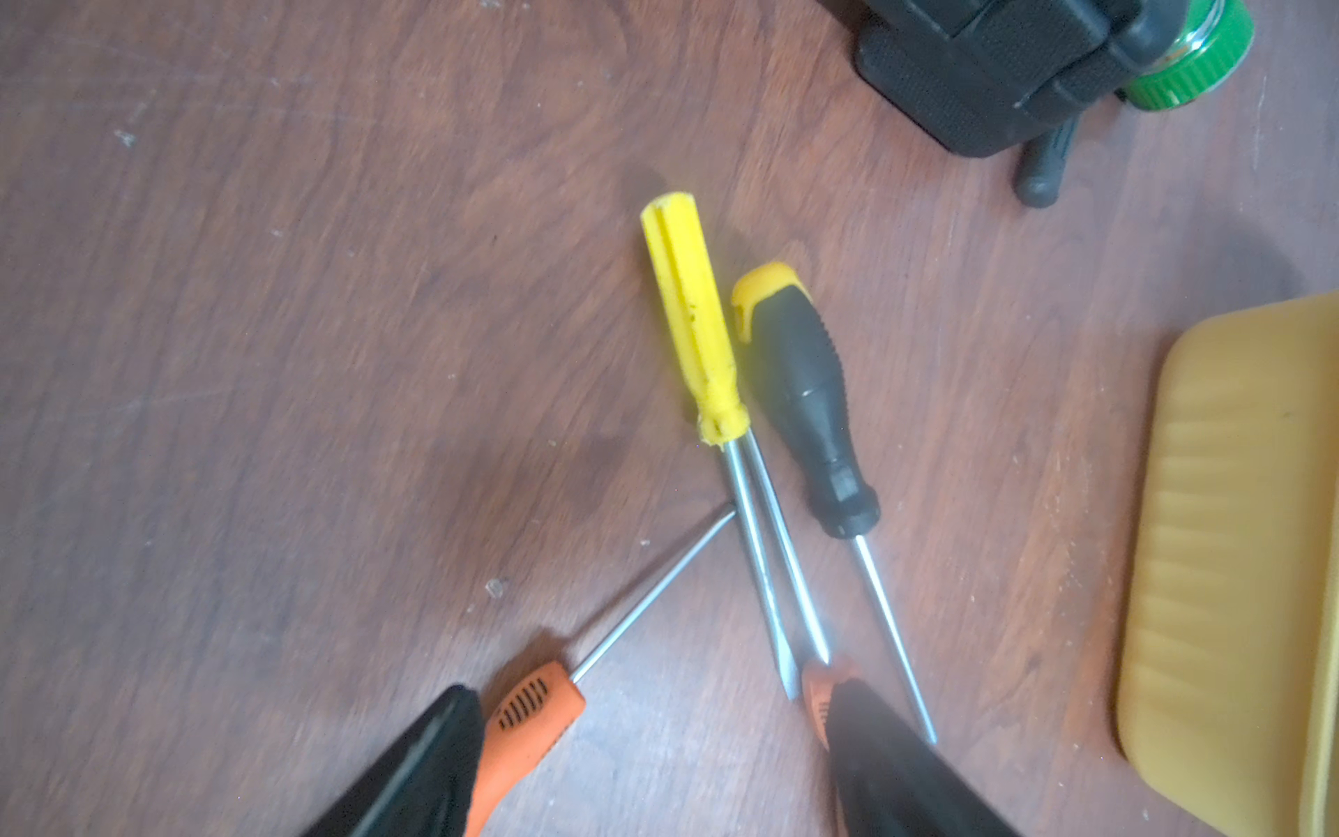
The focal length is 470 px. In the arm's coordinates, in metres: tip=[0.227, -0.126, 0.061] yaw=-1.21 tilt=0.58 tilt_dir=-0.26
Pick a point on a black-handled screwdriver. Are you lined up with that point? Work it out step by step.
Black-handled screwdriver: at (792, 364)
Where the gripper would land: (599, 601)
Error right in the image ≈ 0.053 m
Error up in the image ≈ 0.068 m
Image right, in the arm's axes = (cos(yaw), sin(yaw)) = (cos(-1.21), sin(-1.21)) = (0.353, -0.936)
Image up, in the arm's axes = (-sin(yaw), cos(yaw)) = (0.936, 0.353)
Move = error right * image right + error up * image up = 0.053 * (0.353, -0.936) + 0.068 * (0.936, 0.353) = (0.082, -0.026) m
Target = tip + move = (0.227, -0.126) + (0.082, -0.026) = (0.309, -0.152) m
Distance to move = sqrt(0.082^2 + (-0.026)^2) = 0.086 m
Lined up (within 0.02 m)? 0.086 >= 0.02, so no
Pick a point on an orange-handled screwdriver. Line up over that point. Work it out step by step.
Orange-handled screwdriver: at (541, 707)
Where the gripper would land: (599, 601)
Error right in the image ≈ -0.019 m
Error up in the image ≈ -0.019 m
Image right, in the arm's axes = (cos(yaw), sin(yaw)) = (cos(-1.21), sin(-1.21)) = (0.353, -0.936)
Image up, in the arm's axes = (-sin(yaw), cos(yaw)) = (0.936, 0.353)
Move = error right * image right + error up * image up = -0.019 * (0.353, -0.936) + (-0.019) * (0.936, 0.353) = (-0.024, 0.011) m
Target = tip + move = (0.227, -0.126) + (-0.024, 0.011) = (0.203, -0.115) m
Distance to move = sqrt((-0.024)^2 + 0.011^2) = 0.026 m
Already lined up (within 0.02 m)? 0.026 >= 0.02, so no
